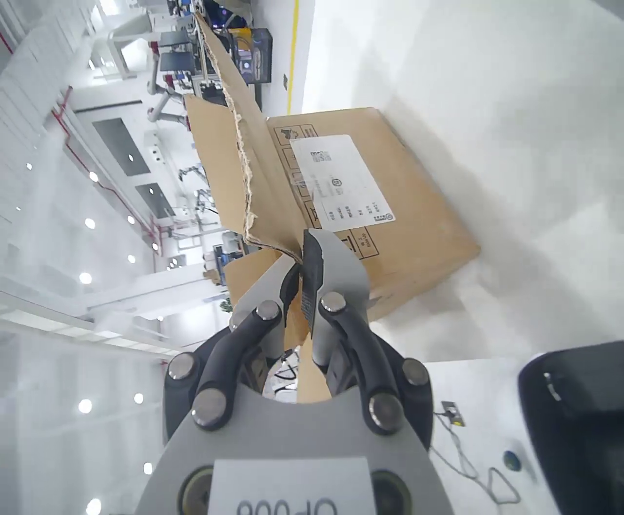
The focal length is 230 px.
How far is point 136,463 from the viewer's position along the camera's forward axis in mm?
4727

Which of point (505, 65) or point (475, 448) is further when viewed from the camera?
point (475, 448)

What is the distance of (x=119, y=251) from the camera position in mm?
5960

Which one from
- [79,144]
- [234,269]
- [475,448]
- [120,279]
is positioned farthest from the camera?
[120,279]

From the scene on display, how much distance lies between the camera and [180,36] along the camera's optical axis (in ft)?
8.83

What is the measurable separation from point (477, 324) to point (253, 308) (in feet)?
0.90

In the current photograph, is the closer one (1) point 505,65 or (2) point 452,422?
(1) point 505,65

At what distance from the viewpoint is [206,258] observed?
233.80 inches

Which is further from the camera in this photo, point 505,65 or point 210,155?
point 210,155

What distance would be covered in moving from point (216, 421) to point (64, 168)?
6.79m

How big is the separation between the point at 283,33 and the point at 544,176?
2597mm

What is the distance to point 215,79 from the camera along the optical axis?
2.70 m

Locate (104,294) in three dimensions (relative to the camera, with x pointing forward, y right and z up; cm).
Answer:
(489.1, -431.8, -102.0)

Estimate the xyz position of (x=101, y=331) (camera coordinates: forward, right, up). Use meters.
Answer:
(4.535, -4.098, -1.705)

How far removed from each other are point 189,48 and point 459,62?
11.853 feet

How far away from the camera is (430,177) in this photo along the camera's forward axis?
263mm

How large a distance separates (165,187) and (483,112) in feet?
24.56

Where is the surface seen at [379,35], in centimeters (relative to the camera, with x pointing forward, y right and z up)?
(27.5, 9.4, 26.5)

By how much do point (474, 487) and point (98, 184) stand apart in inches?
312.00

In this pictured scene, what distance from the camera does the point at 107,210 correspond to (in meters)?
5.75

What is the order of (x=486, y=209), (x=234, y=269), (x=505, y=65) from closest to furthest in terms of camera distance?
(x=505, y=65) → (x=486, y=209) → (x=234, y=269)

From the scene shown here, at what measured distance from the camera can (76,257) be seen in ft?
14.94

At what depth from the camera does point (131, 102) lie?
16.168 ft
